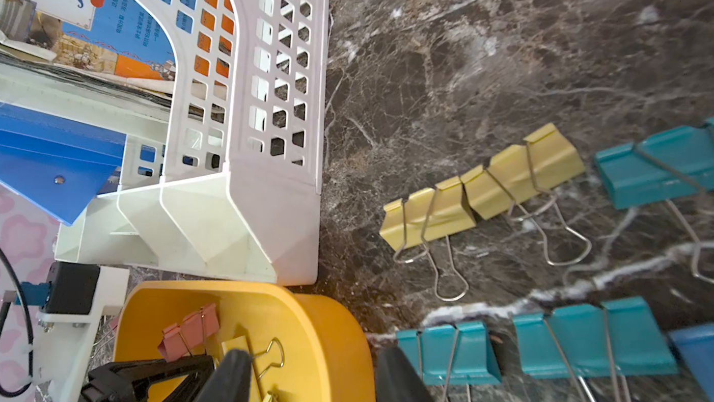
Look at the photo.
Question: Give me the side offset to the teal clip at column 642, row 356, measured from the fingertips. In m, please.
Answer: 0.127 m right or so.

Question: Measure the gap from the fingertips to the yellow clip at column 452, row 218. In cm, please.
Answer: I'd put it at 12.5 cm.

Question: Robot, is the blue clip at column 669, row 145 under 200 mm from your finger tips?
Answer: yep

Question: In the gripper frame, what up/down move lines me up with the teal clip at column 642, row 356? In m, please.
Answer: It's 0.028 m down.

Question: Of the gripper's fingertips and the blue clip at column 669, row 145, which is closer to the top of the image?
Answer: The blue clip at column 669, row 145 is nearer the top of the image than the gripper's fingertips.

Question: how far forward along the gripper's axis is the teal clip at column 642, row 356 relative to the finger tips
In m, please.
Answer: Around 0.026 m forward.

